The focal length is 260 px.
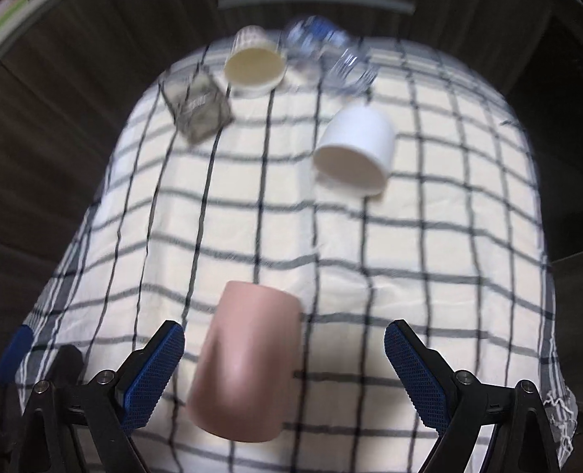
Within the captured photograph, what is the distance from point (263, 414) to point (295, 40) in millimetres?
364

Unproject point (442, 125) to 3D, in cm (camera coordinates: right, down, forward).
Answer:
(18.3, -13.7, 25.5)

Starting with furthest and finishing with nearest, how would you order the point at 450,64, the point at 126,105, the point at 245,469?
the point at 126,105
the point at 450,64
the point at 245,469

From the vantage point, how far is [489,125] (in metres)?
0.250

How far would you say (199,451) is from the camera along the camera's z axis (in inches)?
6.89

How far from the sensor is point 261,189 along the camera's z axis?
9.91 inches

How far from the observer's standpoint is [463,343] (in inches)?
7.37

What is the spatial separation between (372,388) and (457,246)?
0.154 m

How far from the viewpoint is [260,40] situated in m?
0.241

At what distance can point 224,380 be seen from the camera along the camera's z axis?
0.448 ft

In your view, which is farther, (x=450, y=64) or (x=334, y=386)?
(x=450, y=64)

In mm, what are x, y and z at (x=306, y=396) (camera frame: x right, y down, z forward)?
(14, 136, 191)

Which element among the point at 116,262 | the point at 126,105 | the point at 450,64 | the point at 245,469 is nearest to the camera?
the point at 245,469

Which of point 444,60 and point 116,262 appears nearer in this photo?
point 116,262

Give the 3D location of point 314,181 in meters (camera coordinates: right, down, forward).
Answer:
(0.023, -0.053, 0.246)

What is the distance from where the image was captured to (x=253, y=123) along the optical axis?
0.278 m

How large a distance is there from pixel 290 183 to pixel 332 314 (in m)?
0.130

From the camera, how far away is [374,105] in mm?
270

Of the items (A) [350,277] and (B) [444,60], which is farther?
(B) [444,60]

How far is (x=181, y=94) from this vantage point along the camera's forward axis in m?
0.240

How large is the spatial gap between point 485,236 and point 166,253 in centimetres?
33.0

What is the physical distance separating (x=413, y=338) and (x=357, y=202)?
0.166 metres

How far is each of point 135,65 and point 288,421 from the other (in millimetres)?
1165
